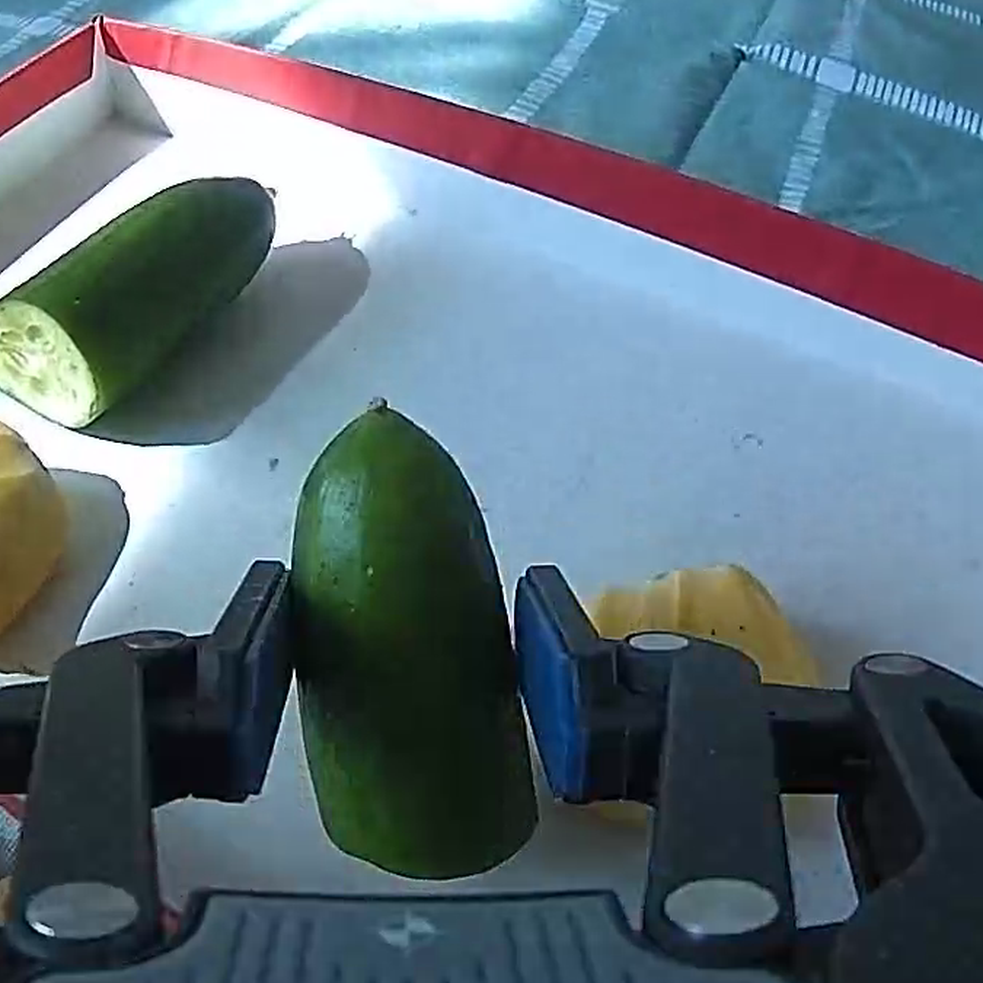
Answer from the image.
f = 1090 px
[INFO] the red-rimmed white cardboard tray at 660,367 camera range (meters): 0.248
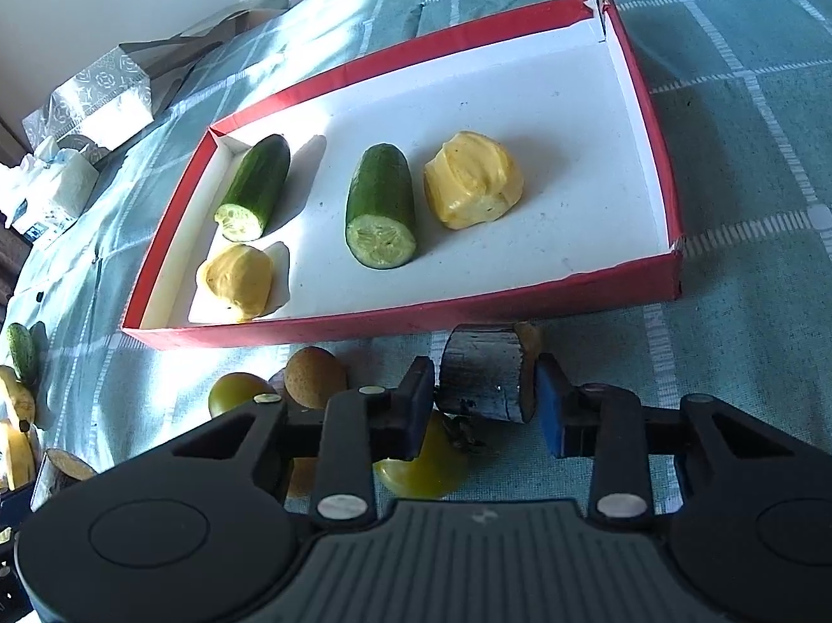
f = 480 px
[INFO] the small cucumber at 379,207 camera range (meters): 0.210
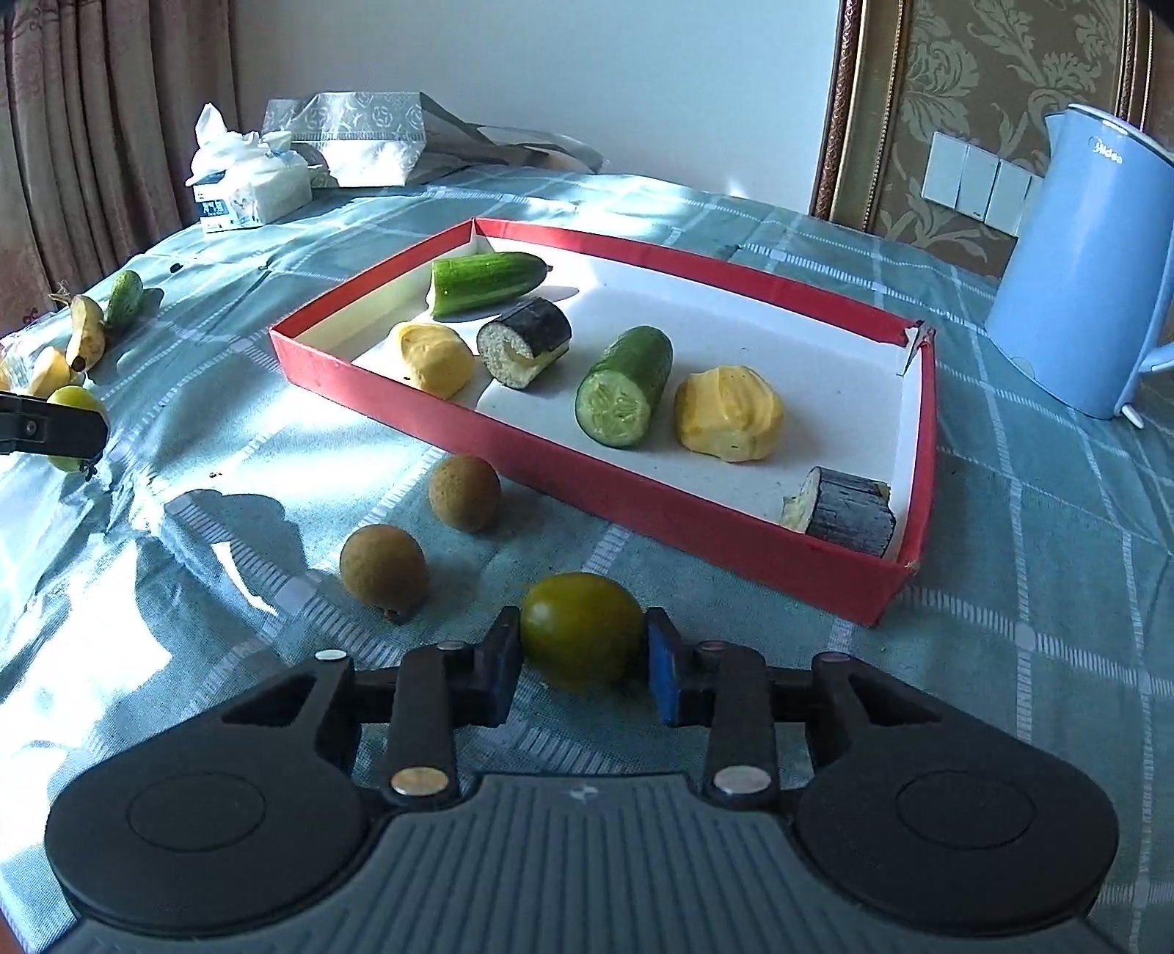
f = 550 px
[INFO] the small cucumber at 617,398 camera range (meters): 0.220
